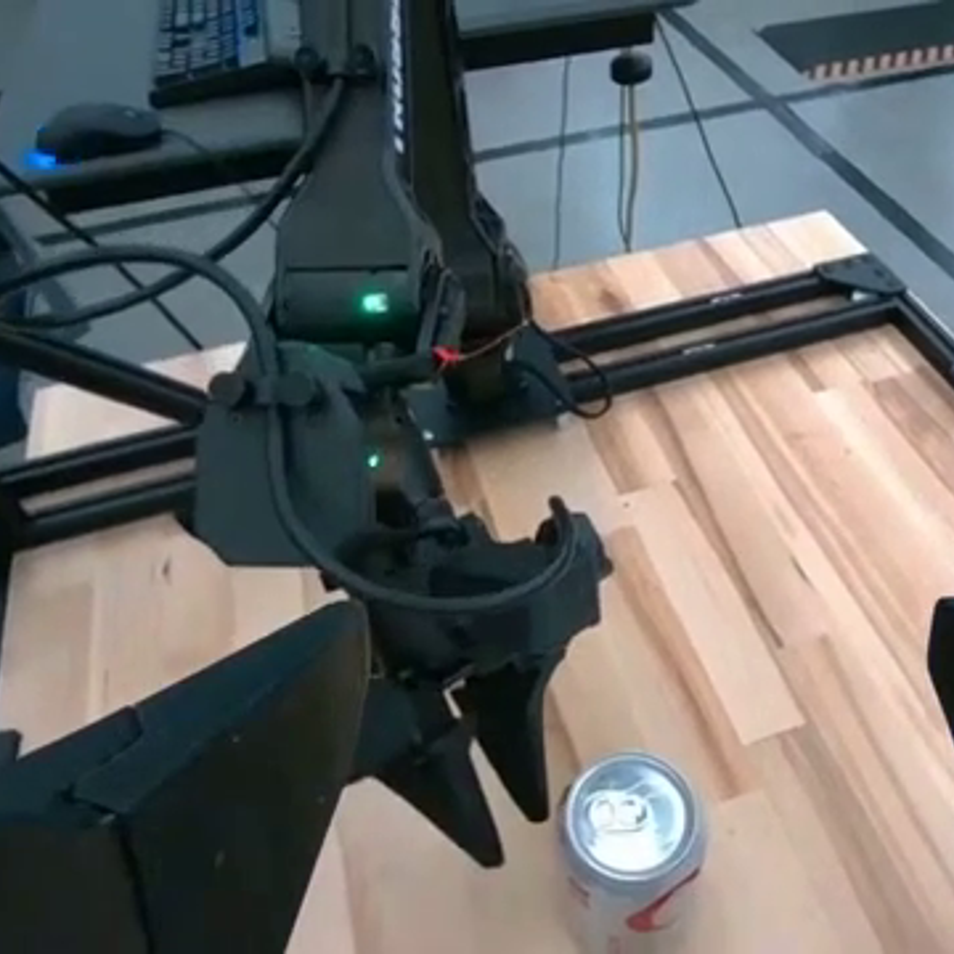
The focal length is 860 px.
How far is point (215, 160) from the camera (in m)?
0.921
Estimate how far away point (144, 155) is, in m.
0.912
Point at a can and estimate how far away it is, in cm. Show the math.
Pixel: (634, 836)
Edges: (565, 853), (703, 853)
Size in pixels = 703 - 565 = 138 px
Real size ~ 5.5 cm
Distance = focal length * real size / size in pixels = 860 * 5.5 / 138 = 34.3 cm
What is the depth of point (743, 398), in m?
0.695
